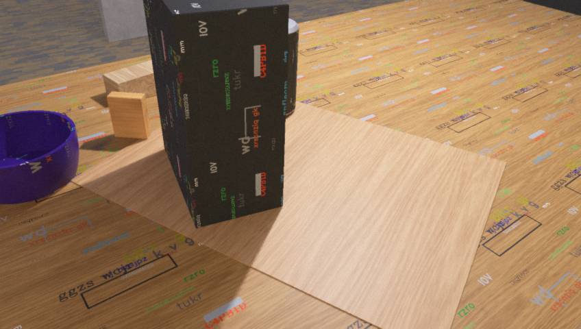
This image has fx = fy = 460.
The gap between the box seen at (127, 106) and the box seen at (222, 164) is 3.2 cm.
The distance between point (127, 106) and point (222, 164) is 20.2 cm.
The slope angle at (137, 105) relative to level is 90°.
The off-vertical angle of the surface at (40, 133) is 10°.
